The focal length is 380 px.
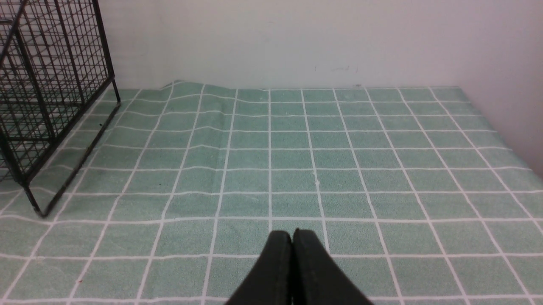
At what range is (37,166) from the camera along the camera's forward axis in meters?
0.356

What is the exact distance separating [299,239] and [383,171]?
34.0 centimetres

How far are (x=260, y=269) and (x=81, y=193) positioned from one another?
0.359 metres

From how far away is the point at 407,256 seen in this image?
329 mm

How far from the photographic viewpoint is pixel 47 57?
550 millimetres

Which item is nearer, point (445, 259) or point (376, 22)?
point (445, 259)

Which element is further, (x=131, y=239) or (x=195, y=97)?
(x=195, y=97)

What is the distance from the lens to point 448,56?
581mm

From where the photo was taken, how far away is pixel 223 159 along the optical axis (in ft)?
1.454

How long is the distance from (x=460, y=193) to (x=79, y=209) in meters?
0.380

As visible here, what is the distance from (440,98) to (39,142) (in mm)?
529

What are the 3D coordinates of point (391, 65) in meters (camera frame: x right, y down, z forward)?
(0.171, -0.143, 0.587)

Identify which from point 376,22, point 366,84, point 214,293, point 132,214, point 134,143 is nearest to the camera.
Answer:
point 214,293

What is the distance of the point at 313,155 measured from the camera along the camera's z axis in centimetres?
45.1

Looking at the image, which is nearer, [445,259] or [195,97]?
[445,259]

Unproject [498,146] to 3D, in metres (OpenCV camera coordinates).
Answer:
(0.267, -0.016, 0.473)

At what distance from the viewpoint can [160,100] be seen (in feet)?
1.839

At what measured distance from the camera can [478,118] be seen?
1.745 ft

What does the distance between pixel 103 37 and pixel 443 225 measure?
0.466m

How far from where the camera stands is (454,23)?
55.1 cm

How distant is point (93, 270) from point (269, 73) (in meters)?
0.375

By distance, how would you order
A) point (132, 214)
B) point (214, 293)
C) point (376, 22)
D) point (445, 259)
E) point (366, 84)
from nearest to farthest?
point (214, 293), point (445, 259), point (132, 214), point (376, 22), point (366, 84)

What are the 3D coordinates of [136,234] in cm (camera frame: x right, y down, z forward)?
(-12.8, 6.7, 34.7)
